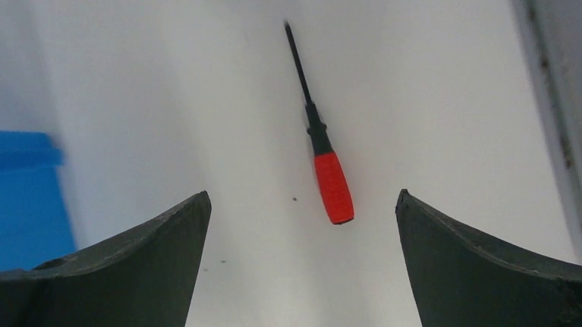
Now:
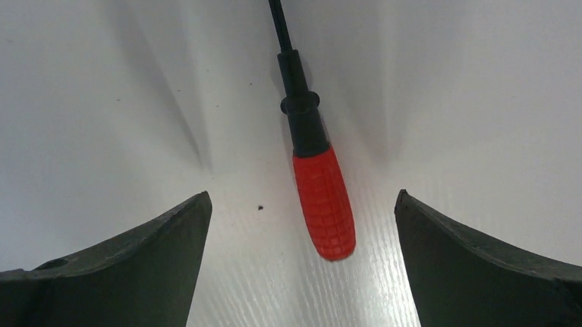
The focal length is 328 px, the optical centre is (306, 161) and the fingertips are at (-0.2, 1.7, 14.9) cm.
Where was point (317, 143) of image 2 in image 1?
[325, 147]
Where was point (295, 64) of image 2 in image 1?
[313, 109]
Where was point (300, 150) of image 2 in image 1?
[317, 152]
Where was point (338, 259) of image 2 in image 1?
[342, 223]
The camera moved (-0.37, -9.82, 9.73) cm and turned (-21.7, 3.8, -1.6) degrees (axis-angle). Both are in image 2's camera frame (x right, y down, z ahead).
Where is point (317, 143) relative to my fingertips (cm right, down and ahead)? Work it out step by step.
Match in image 1: (325, 147)
Lens distortion: small
Corrected for the turn = (325, 147) rotated by (21.7, -3.8, 1.6) degrees = (306, 14)
Parallax in y = 14 − 143 = -129 px
Pixels from centre = 14 − 161 = -147 px
Depth = (focal length × move down − pixels from centre × move ahead) ÷ parallax = (328 × (-9.82) − (-147) × 9.73) ÷ (-129) = (-3220.96 − (-1430.31)) ÷ (-129) = -1790.65 ÷ (-129) = 13.9 cm
Right of the camera = (x − centre x) × depth ÷ focal length = (317 − 306) × 13.9 ÷ 328 = 0.5 cm
Down from the camera = (y − centre y) × depth ÷ focal length = (143 − 161) × 13.9 ÷ 328 = -0.8 cm
Offset = (right, down, depth) − fingertips = (0.5, -0.8, 13.9) − (-0.2, 1.7, 14.9) = (0.7, -2.5, -1.0) cm
If I closed now, would that point be between the fingertips? no
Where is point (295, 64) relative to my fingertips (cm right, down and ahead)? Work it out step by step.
Match in image 1: (313, 109)
Lens distortion: small
Corrected for the turn = (313, 109) rotated by (21.7, -3.8, 1.6) degrees = (294, -34)
Parallax in y = -34 − 64 = -98 px
Pixels from centre = -34 − 161 = -195 px
Depth = (focal length × move down − pixels from centre × move ahead) ÷ parallax = (328 × (-9.82) − (-195) × 9.73) ÷ (-98) = (-3220.96 − (-1897.35)) ÷ (-98) = -1323.61 ÷ (-98) = 13.5 cm
Right of the camera = (x − centre x) × depth ÷ focal length = (295 − 306) × 13.5 ÷ 328 = -0.5 cm
Down from the camera = (y − centre y) × depth ÷ focal length = (64 − 161) × 13.5 ÷ 328 = -4.0 cm
Offset = (right, down, depth) − fingertips = (-0.5, -4.0, 13.5) − (-0.2, 1.7, 14.9) = (-0.3, -5.7, -1.4) cm
If I closed now, would that point be between the fingertips? no
